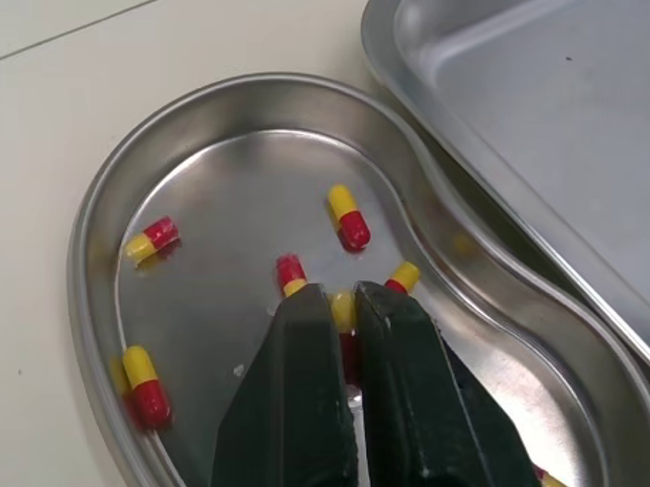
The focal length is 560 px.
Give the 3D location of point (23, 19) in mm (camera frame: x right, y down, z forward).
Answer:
(-129, -96, 232)

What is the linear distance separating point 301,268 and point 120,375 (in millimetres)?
59

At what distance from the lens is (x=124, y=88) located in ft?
0.694

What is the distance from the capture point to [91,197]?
0.157 metres

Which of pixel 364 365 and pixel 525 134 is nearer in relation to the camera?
pixel 364 365

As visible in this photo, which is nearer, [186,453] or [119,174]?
[186,453]

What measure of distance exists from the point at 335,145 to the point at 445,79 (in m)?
0.055

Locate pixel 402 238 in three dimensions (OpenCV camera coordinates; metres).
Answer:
(0.024, -0.002, 0.179)

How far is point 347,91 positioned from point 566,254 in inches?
3.21

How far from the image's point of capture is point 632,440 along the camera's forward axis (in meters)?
0.136

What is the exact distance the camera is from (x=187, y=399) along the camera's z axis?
0.493ft

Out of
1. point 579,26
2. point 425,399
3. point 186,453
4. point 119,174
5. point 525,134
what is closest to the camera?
point 425,399

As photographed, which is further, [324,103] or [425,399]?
[324,103]

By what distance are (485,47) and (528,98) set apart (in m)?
0.030

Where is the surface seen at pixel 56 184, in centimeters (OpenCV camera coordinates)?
(-9.2, -2.0, 18.7)

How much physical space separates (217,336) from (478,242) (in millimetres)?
78

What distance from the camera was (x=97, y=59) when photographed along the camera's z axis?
22.0 cm

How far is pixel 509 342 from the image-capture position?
0.163 metres

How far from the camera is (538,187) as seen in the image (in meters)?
0.192

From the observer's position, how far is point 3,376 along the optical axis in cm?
15.2

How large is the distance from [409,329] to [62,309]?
125 millimetres

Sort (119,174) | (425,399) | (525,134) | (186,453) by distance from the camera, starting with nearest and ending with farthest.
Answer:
(425,399), (186,453), (119,174), (525,134)

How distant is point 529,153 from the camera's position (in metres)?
0.199
